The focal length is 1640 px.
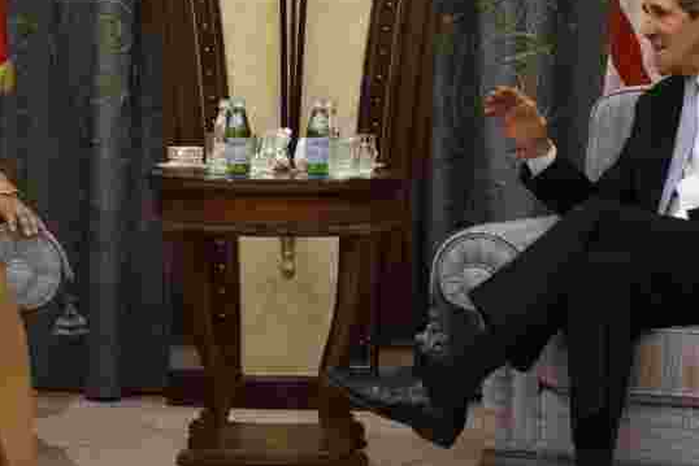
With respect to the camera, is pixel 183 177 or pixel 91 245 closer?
pixel 183 177

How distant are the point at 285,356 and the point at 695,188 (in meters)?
1.51

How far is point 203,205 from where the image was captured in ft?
13.0

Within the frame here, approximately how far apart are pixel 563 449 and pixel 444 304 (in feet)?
1.35

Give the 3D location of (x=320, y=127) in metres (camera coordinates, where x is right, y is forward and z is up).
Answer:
(-0.07, 4.03, 0.26)

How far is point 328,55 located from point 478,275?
126cm

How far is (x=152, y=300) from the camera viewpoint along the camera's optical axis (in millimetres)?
4873

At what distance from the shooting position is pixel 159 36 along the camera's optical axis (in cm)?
475

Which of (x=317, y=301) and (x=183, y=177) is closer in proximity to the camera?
(x=183, y=177)

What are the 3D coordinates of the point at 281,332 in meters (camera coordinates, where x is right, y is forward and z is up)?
(-0.20, 4.83, -0.29)

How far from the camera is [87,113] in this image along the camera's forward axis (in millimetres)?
4824

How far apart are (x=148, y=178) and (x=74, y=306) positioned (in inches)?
20.5

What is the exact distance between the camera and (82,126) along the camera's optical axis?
4847mm

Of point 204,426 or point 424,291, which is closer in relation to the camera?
point 204,426

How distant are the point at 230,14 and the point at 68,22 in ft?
1.62

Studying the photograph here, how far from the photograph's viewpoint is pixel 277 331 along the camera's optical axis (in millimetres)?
4834

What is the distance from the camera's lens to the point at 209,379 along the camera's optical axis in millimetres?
4102

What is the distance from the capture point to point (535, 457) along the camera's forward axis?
3694mm

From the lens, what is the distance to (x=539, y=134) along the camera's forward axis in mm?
3841

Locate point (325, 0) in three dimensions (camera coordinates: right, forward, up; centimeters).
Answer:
(-7, 473, 67)

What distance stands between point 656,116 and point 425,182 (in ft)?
3.54
